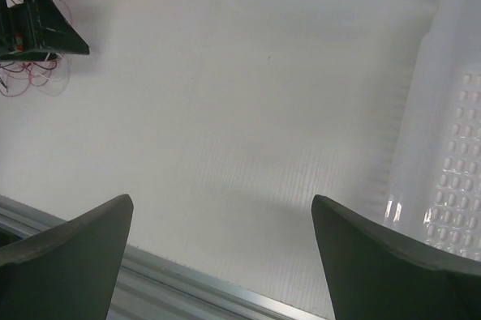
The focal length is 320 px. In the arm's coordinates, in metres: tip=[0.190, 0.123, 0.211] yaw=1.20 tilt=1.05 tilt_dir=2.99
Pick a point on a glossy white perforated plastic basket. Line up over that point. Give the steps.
Glossy white perforated plastic basket: pixel (435, 182)
Going straight down, the gripper lands at: (290, 204)
Gap right in the image ≈ 0.136 m
Gap up in the image ≈ 0.019 m
Image right, in the arm's axes = (cos(yaw), sin(yaw)) = (cos(1.20), sin(1.20)) = (0.362, 0.932)
Image up, in the arm's axes = (-sin(yaw), cos(yaw)) = (-0.932, 0.362)
Move = gap right × image right + gap up × image up = 0.136 × (0.362, 0.932) + 0.019 × (-0.932, 0.362) = (0.032, 0.134) m
Goal = tip + move = (0.190, 0.123) + (0.032, 0.134) = (0.222, 0.257) m
Distance to move = √(0.032² + 0.134²) = 0.138 m
Lined up already (within 0.02 m)? 0.138 ≥ 0.02, so no
